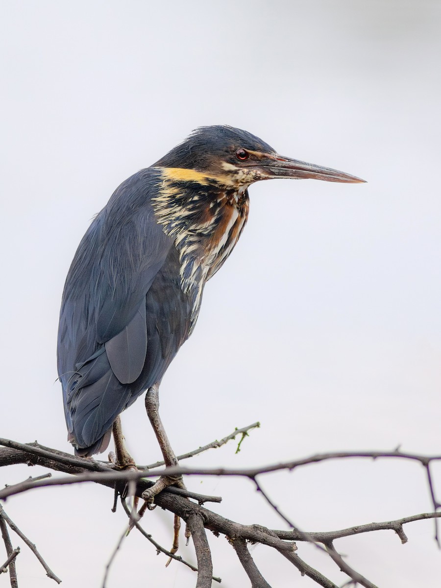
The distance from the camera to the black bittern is 74.5 cm.
